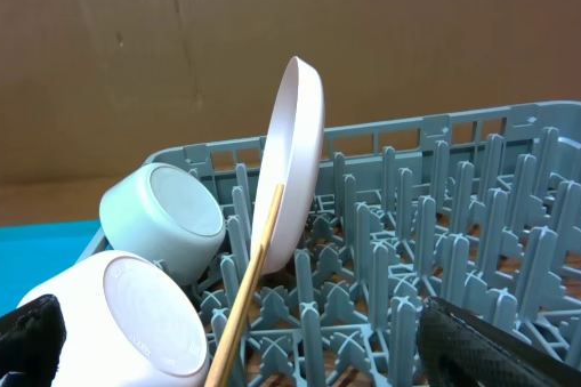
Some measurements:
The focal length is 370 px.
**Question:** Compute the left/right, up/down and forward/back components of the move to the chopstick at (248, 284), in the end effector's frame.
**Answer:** right: 0.2 inches; down: 3.0 inches; forward: 4.1 inches

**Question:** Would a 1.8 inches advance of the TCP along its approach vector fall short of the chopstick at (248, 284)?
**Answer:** yes

